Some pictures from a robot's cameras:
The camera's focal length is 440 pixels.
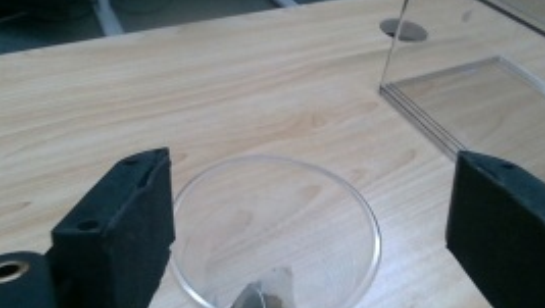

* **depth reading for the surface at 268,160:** 6.7 in
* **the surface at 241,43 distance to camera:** 16.1 in
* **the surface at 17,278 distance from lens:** 2.5 in
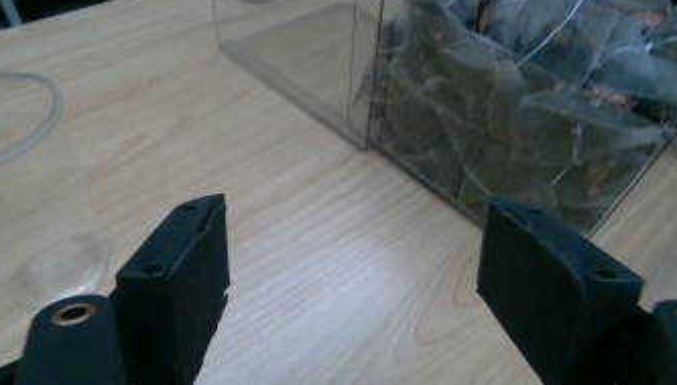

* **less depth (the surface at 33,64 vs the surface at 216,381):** the surface at 216,381
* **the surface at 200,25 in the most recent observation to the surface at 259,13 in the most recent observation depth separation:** 4.2 in
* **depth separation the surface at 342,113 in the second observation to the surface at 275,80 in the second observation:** 1.7 in
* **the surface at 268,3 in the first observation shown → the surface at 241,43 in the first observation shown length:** 61.1 in
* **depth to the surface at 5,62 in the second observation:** 14.0 in
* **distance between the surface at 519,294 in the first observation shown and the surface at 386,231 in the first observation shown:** 7.5 in
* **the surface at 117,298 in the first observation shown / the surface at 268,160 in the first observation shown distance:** 4.1 in
